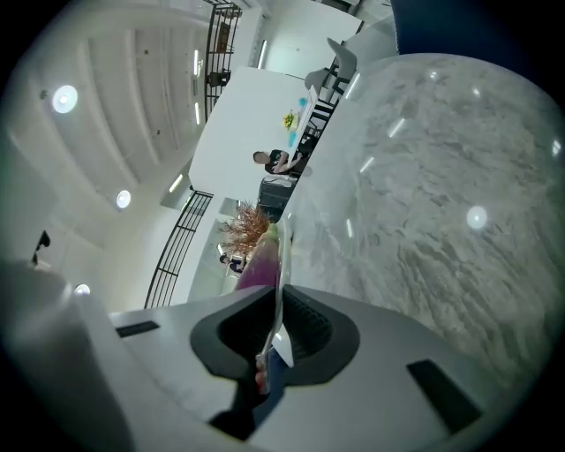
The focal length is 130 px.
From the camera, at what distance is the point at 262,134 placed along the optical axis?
268.7 cm

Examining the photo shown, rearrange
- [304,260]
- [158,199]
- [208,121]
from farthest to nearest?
[158,199] > [208,121] > [304,260]

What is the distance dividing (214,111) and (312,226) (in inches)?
139.69

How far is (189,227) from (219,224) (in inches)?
43.30

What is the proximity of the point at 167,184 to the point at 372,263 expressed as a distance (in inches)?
265.61

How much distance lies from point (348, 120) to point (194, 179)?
5.315 m

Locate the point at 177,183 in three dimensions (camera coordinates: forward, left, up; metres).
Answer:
(4.920, 4.599, 1.753)

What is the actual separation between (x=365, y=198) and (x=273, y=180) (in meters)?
3.708

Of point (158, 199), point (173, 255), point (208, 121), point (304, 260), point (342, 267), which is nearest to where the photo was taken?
point (342, 267)

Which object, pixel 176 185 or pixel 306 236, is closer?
pixel 306 236

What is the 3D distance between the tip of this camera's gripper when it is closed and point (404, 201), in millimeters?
154

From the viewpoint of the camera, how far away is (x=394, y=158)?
0.126 meters

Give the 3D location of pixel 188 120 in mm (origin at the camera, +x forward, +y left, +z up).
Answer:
(4987, 4706, 5213)

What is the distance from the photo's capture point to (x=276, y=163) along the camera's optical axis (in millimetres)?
1916

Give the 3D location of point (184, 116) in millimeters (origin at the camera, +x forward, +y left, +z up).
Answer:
(4626, 4670, 5155)

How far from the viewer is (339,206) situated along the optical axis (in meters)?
0.237

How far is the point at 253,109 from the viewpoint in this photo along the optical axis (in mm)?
2234

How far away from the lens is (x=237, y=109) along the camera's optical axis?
225.0 centimetres

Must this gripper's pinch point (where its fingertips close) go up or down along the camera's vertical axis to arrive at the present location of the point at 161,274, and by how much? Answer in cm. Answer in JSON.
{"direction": "down", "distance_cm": 155.4}

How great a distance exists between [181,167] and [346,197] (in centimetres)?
705.3

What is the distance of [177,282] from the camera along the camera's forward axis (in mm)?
3223

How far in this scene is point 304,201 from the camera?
0.467 m

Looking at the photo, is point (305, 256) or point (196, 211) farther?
point (196, 211)

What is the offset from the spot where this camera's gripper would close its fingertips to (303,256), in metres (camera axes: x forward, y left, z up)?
(0.244, -0.067, -0.038)

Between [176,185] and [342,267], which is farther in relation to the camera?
[176,185]

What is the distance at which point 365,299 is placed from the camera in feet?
0.414

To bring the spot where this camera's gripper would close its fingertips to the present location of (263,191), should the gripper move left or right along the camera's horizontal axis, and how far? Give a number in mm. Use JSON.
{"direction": "left", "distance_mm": 463}
